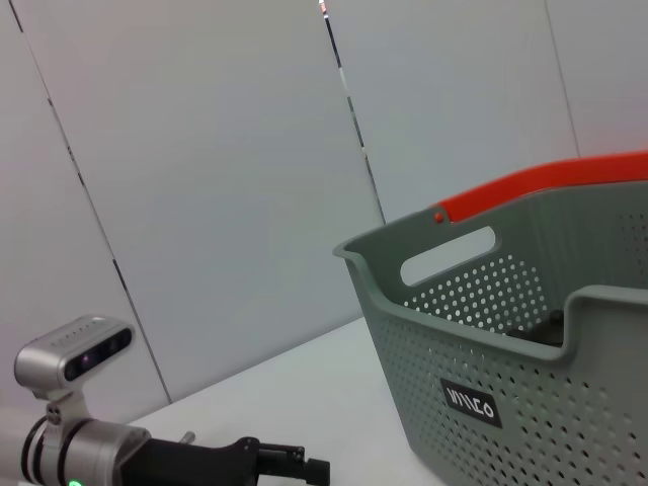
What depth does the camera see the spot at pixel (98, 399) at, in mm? ~830 mm.
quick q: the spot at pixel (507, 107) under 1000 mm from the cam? Yes.
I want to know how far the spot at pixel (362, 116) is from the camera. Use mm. ~909 mm.
